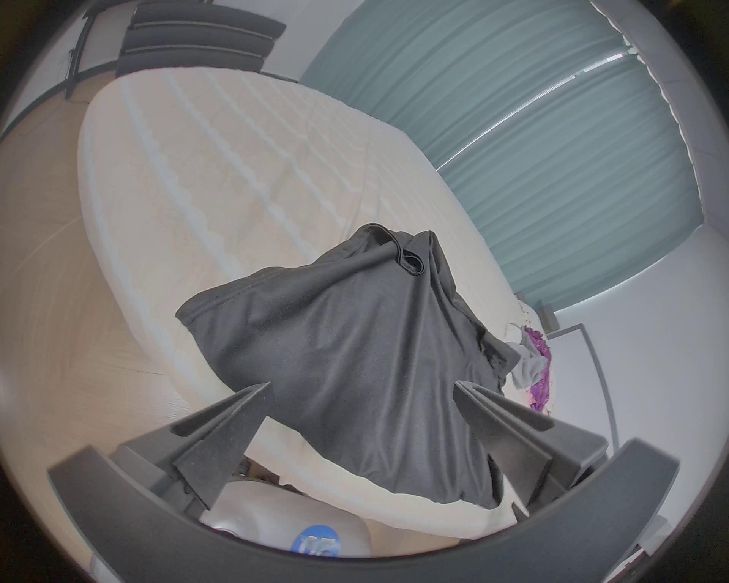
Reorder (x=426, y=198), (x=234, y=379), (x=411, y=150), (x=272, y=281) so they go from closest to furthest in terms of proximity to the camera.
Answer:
(x=234, y=379)
(x=272, y=281)
(x=426, y=198)
(x=411, y=150)

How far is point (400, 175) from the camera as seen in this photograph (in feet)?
1.632

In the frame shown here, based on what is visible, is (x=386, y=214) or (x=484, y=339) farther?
(x=484, y=339)

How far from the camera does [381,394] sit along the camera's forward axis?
17.5cm

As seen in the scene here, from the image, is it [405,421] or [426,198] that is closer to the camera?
[405,421]

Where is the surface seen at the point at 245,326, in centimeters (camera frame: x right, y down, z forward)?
(-8.2, 2.4, 12.2)

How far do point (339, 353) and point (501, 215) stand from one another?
170.2 cm

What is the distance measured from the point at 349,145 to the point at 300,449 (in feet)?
1.648

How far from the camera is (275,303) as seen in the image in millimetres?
141

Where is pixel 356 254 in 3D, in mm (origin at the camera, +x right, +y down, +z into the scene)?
(-9, -43, 225)

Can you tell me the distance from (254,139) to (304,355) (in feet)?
0.904

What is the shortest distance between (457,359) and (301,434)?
266 mm

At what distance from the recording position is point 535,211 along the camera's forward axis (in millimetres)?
1138

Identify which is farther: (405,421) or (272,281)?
(405,421)

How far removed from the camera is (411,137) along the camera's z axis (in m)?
1.273

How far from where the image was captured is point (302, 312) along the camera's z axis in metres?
0.157

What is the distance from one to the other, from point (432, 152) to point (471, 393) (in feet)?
5.584

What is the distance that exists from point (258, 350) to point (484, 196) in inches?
67.51

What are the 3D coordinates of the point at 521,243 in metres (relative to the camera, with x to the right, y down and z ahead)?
(1.288, -0.395, 1.315)

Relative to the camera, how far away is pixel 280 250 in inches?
6.86

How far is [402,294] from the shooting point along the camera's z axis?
267 millimetres

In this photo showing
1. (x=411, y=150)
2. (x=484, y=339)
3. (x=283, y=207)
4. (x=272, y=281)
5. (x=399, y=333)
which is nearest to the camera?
(x=272, y=281)

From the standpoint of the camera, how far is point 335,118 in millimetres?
399
